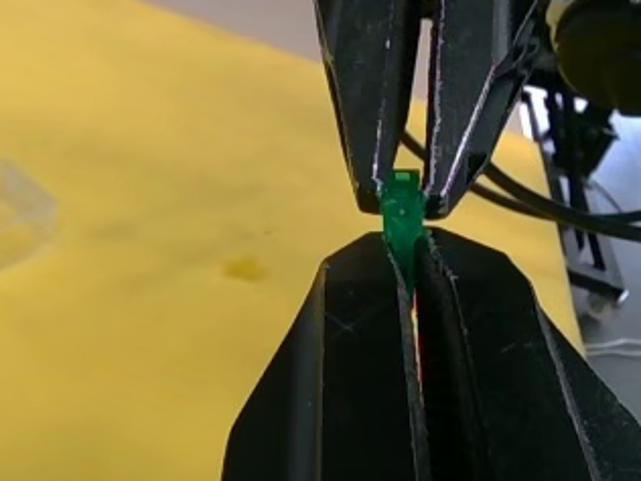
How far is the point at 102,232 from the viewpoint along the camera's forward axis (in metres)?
0.338

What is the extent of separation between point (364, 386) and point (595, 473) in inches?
0.75

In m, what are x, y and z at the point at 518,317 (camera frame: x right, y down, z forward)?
(0.018, 0.007, 0.074)

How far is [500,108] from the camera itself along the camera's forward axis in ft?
0.340

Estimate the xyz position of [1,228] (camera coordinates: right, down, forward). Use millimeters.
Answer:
(-128, -5, 319)

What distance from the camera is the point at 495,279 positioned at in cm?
8.0

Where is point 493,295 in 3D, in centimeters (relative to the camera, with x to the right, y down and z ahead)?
(1.7, 0.5, 7.8)

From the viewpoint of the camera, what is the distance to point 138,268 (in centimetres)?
32.8

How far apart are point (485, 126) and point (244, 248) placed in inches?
10.36

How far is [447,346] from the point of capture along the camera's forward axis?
73 millimetres

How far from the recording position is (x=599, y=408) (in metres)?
0.067

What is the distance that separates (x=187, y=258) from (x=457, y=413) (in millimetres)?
282

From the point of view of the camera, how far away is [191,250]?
1.136 feet

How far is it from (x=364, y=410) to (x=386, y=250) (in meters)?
0.027

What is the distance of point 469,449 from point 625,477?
0.012 metres

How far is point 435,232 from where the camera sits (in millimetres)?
91

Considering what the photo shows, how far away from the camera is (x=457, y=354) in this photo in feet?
0.234
